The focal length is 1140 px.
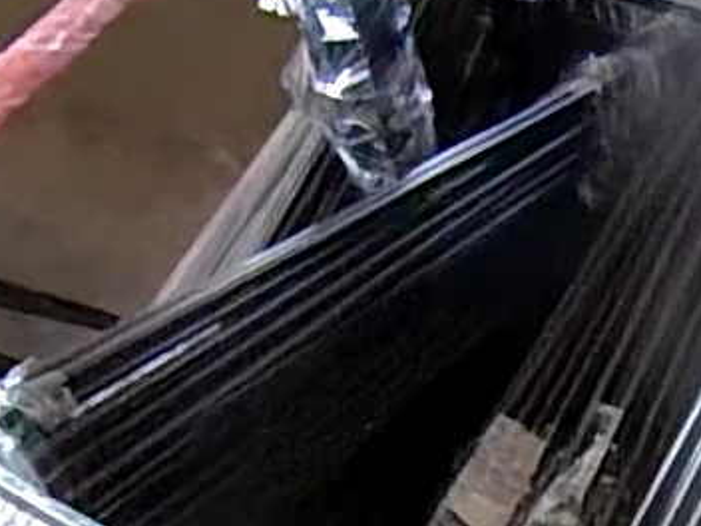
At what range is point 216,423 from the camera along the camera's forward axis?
736 mm

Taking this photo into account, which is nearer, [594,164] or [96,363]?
[96,363]

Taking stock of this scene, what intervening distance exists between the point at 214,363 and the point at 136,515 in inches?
3.96

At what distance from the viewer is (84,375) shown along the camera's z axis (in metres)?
0.62

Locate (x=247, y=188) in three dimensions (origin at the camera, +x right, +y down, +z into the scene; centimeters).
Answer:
(-8.6, -6.3, 98.1)

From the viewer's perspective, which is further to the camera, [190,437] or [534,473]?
[534,473]

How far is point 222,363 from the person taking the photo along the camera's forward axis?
72.0cm

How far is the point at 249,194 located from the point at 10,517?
0.49 m

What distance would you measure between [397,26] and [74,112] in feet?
3.98

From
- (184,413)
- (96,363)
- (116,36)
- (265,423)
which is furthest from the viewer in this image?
(116,36)

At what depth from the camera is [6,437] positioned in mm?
567

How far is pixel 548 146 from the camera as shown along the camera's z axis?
948mm

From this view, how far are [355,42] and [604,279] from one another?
10.12 inches

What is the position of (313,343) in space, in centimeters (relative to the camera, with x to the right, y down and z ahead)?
(-2.5, 5.6, 79.2)

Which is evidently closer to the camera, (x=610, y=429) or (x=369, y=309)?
(x=610, y=429)

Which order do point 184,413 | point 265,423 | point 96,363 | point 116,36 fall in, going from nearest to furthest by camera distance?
point 96,363 < point 184,413 < point 265,423 < point 116,36

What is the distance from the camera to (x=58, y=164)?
196.5 centimetres

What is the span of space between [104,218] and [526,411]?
4.492 ft

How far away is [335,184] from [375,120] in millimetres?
135

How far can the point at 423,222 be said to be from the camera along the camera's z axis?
2.797ft

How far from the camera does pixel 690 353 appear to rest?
29.07 inches

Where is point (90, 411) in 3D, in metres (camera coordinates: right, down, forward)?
(-0.138, 0.080, 0.625)

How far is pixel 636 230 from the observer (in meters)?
0.86
